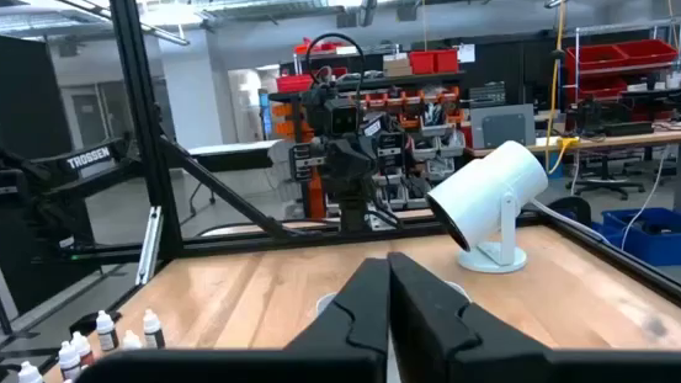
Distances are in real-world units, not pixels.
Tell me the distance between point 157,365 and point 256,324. About 50.5 cm
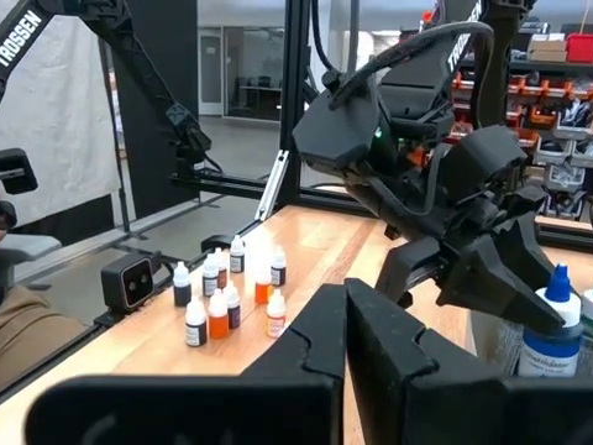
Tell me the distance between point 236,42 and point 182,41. About 187.5 cm
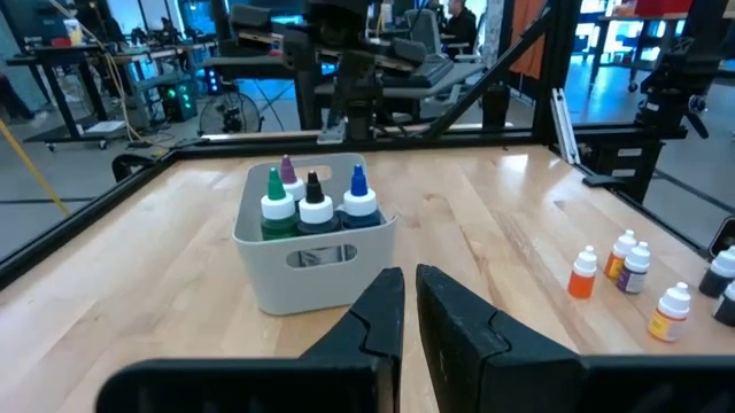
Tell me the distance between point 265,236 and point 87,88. About 477.1 cm
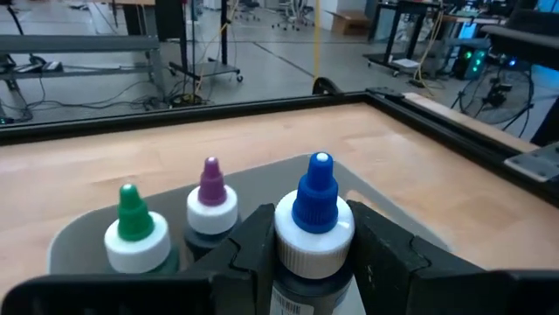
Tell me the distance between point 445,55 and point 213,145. About 493.5 cm
